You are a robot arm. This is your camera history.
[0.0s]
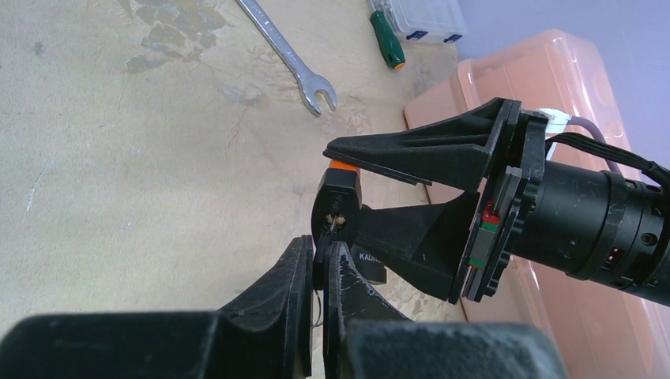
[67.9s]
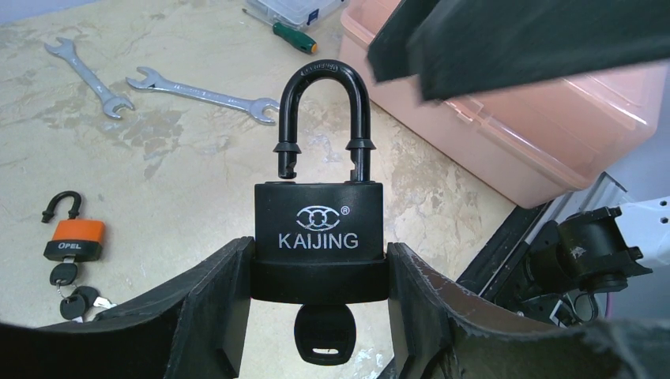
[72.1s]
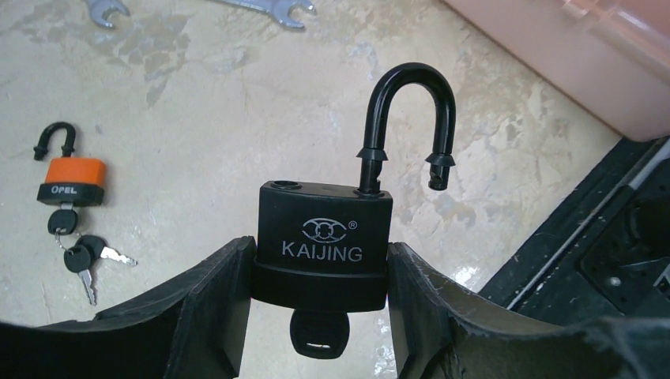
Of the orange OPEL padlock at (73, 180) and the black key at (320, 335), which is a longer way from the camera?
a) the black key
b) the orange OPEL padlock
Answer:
b)
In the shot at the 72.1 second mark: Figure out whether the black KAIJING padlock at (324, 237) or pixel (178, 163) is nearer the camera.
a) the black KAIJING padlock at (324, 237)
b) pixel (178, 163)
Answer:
a)
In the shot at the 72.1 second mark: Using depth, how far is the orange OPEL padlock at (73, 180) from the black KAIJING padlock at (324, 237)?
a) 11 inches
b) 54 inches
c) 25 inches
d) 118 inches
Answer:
a)
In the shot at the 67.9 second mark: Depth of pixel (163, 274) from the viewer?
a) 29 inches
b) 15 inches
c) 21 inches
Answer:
b)
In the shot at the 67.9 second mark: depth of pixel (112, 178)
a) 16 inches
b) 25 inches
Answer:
a)
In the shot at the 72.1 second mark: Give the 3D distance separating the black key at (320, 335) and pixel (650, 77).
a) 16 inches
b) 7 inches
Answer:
a)
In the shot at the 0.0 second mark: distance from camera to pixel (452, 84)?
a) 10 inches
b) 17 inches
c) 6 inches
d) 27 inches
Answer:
b)
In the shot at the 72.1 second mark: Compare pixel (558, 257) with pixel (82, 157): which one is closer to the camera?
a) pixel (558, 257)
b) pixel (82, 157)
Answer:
b)
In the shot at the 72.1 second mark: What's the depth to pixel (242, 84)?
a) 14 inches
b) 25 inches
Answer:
a)
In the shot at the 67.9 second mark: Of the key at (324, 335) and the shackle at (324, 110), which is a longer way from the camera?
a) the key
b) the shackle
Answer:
b)
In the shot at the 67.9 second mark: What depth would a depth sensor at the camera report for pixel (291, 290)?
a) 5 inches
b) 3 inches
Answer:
a)
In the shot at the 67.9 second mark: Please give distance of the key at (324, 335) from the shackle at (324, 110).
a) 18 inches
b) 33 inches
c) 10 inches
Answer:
a)
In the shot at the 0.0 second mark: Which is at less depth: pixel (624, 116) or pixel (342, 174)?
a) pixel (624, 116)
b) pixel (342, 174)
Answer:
b)
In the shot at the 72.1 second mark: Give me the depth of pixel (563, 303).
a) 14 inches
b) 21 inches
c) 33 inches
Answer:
a)
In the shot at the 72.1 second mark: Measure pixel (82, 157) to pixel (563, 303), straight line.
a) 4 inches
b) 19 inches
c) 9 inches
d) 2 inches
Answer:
b)
